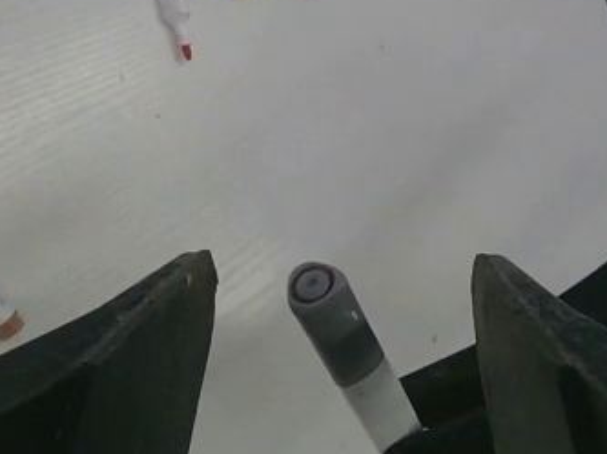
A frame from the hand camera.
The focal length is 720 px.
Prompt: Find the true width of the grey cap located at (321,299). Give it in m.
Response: I'd say 0.012 meters.

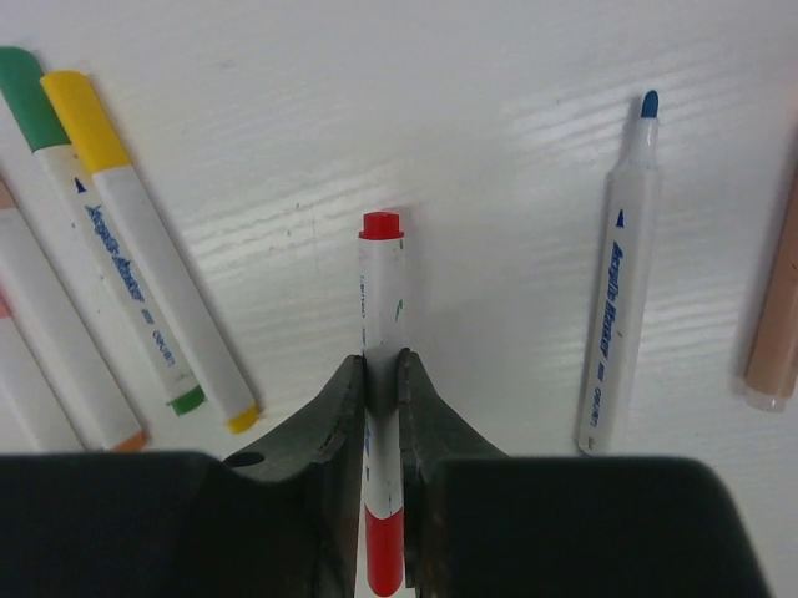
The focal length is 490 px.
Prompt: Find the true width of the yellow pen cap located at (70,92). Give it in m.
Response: I'd say 0.012 meters.

